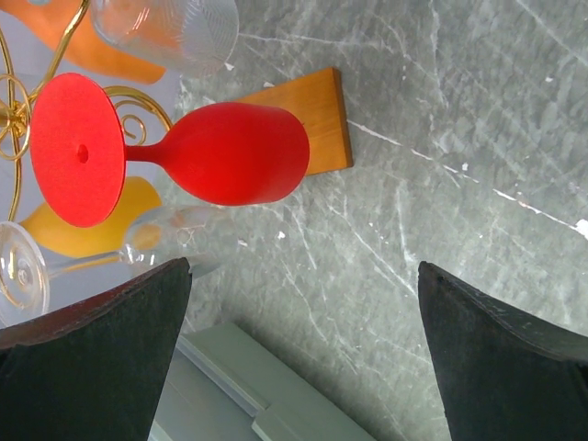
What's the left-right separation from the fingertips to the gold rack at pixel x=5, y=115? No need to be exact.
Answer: It comes to 0.20 meters left.
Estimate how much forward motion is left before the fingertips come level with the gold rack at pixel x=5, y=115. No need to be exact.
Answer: Roughly 0.14 meters.
